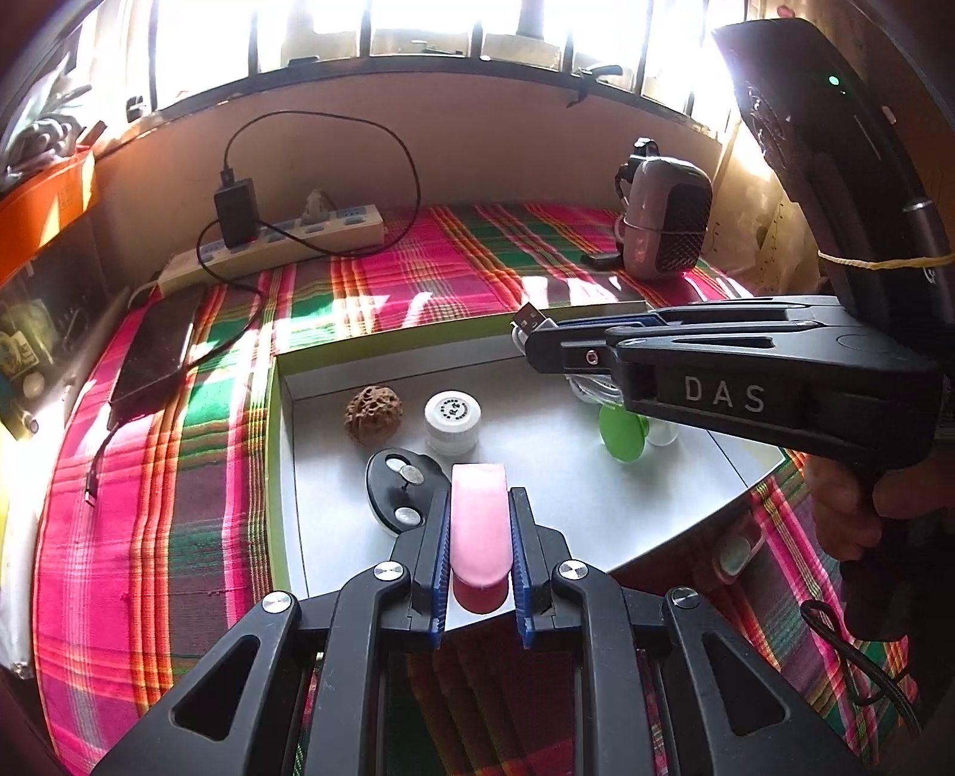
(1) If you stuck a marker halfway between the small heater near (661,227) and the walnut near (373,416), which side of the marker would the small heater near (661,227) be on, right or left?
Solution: right
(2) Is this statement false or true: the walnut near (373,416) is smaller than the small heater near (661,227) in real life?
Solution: true
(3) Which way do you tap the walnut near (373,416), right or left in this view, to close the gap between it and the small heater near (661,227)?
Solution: right
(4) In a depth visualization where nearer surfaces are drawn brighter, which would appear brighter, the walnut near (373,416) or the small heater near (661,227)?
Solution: the walnut
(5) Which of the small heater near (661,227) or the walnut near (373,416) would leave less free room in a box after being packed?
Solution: the small heater
